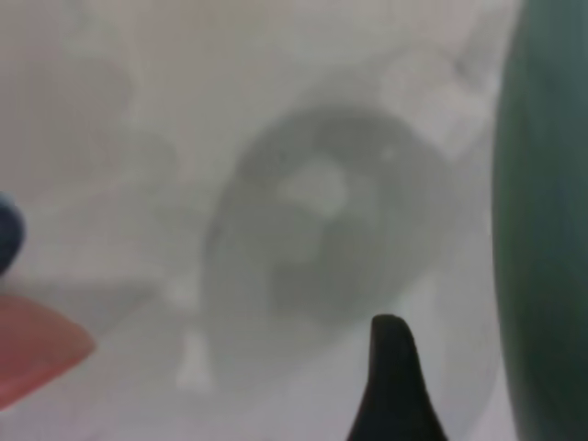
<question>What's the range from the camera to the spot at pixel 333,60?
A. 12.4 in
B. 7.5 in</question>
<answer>A. 12.4 in</answer>
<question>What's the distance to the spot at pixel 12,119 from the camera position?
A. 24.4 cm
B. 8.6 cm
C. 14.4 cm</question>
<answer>A. 24.4 cm</answer>
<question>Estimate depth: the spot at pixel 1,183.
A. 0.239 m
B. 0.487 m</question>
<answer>A. 0.239 m</answer>
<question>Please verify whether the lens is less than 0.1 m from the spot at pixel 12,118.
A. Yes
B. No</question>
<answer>B. No</answer>
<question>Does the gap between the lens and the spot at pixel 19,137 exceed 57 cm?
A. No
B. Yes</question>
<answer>A. No</answer>
